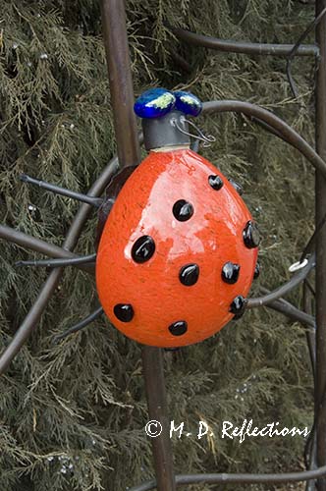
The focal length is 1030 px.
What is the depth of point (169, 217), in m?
1.23
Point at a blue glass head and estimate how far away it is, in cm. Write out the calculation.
Pixel: (166, 103)
Opposite edges: (135, 104), (200, 102)
Apparent size = √((200 - 135)² + (104 - 102)²) = 65 px
Physical size ≈ 8.1 cm
Distance from the camera = focal length · physical size / apparent size = 1030 · 8.1 / 65 = 128.4 cm
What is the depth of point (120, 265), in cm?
124.9
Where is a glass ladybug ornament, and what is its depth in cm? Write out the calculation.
Pixel: (175, 238)
Opposite edges: (175, 92), (175, 346)
Apparent size = 346 - 92 = 254 px
Physical size ≈ 30.9 cm
Distance from the camera = focal length · physical size / apparent size = 1030 · 30.9 / 254 = 125.3 cm
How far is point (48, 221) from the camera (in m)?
1.88
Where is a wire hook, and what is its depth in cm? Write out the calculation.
Pixel: (199, 132)
Opposite edges: (172, 119), (212, 142)
Apparent size = √((212 - 172)² + (142 - 119)²) = 46 px
Physical size ≈ 6.0 cm
Distance from the camera = focal length · physical size / apparent size = 1030 · 6.0 / 46 = 134.3 cm
